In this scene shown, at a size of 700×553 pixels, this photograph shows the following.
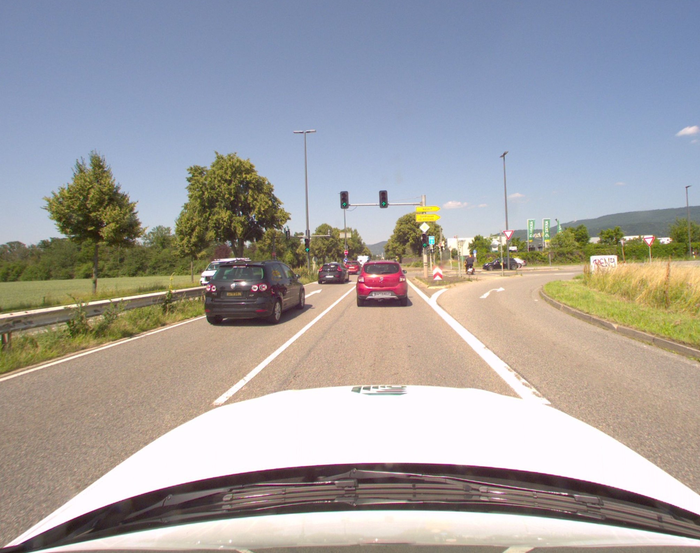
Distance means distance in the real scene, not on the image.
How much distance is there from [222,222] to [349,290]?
3142cm

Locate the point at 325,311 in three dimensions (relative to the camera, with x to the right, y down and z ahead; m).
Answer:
(-0.72, 1.03, 10.52)

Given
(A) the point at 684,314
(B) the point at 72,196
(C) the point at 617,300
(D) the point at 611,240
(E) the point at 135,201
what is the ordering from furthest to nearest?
1. (D) the point at 611,240
2. (E) the point at 135,201
3. (B) the point at 72,196
4. (C) the point at 617,300
5. (A) the point at 684,314

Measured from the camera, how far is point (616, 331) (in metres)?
6.48

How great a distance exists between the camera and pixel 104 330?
719cm

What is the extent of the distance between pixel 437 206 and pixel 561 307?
1804 centimetres

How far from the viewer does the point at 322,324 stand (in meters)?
8.29

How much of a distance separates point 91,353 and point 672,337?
9.77 meters

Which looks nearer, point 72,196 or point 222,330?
point 222,330

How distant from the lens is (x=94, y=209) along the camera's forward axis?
24523mm

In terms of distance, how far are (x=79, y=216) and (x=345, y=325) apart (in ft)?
83.2

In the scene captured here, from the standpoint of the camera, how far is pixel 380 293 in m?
10.8

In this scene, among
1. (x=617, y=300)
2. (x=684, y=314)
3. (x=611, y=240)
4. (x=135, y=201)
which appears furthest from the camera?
(x=611, y=240)

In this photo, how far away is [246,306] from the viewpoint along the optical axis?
7668 millimetres

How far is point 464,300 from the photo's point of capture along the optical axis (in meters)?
12.4

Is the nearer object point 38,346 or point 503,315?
point 38,346

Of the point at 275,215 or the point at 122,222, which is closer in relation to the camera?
the point at 122,222

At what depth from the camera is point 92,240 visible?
26495mm

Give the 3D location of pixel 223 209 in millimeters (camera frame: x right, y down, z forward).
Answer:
(-15994, -8606, 44376)

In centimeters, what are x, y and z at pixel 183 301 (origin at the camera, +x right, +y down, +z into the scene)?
(-561, 82, 1202)

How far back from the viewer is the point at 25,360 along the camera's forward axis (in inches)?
222

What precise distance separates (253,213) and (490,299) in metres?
38.6

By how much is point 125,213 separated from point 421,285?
2229 cm
